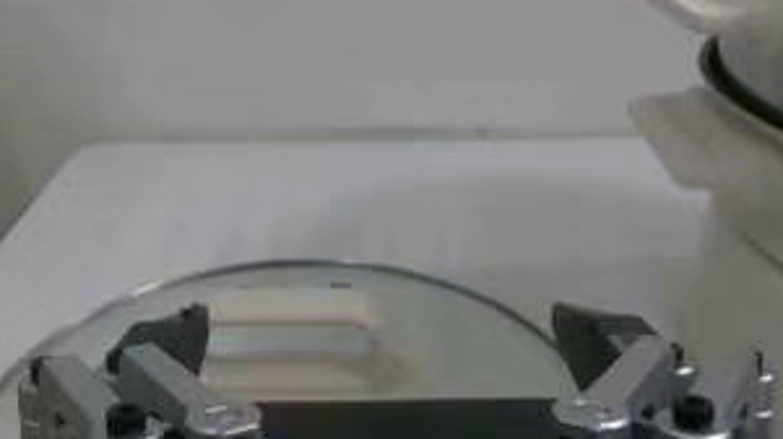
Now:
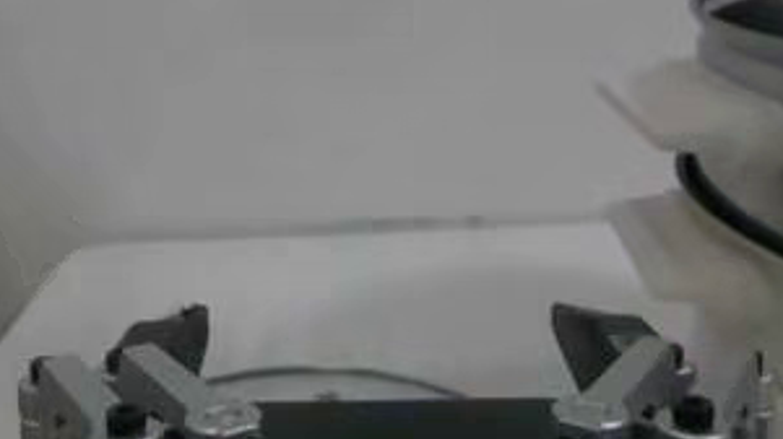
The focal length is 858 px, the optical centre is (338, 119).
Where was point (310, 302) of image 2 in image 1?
[317, 203]
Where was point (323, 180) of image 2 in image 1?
[332, 88]
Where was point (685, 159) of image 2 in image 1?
[709, 55]
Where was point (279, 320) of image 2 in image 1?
[287, 219]
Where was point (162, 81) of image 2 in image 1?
out of view
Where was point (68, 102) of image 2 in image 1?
out of view
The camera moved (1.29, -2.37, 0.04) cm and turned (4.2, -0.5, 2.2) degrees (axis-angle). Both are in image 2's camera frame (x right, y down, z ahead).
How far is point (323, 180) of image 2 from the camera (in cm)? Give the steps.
Same point in image 1: (332, 88)
Lens distortion: small
Without the rotation = (332, 88) rotated by (-4.2, 0.5, -2.2) degrees = (340, 151)
Disparity in y = 151 − 180 = -29 px
Pixels from centre = 151 − 119 = 32 px
Depth = (focal length × move down − pixels from centre × move ahead) / disparity = (858 × (-2.37) − 32 × 0.04) / (-29) = (-2033.46 − 1.28) / (-29) = -2034.74 / (-29) = 70.2 cm
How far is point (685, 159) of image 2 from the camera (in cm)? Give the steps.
Same point in image 1: (709, 55)
Lens distortion: small
Without the rotation = (709, 55) rotated by (-4.2, 0.5, -2.2) degrees = (715, 104)
Disparity in y = 104 − 159 = -55 px
Pixels from centre = 104 − 119 = -15 px
Depth = (focal length × move down − pixels from centre × move ahead) / disparity = (858 × (-2.37) − (-15) × 0.04) / (-55) = (-2033.46 − (-0.6)) / (-55) = -2032.86 / (-55) = 37.0 cm
